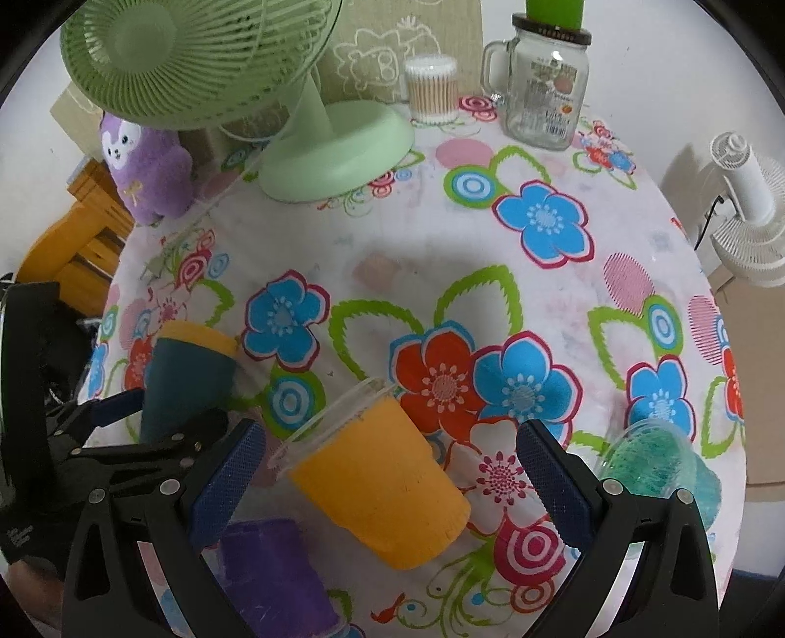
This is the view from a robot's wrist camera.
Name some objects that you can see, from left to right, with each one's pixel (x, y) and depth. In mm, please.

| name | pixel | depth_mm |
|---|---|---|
| cotton swab container | [362, 460] | 111 |
| cotton swab container | [432, 81] | 221 |

